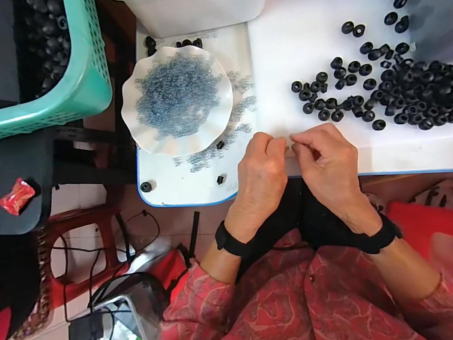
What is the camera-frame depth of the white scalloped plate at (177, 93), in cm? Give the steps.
Edge pixels: (122, 100), (233, 100)
Real size across the view ≈ 19.0 cm
Size in pixels = 233 - 122 = 111 px
Focal length ≈ 210 px
Distance from the camera = focal length * real size / size in pixels = 210 * 19.0 / 111 = 35.9 cm
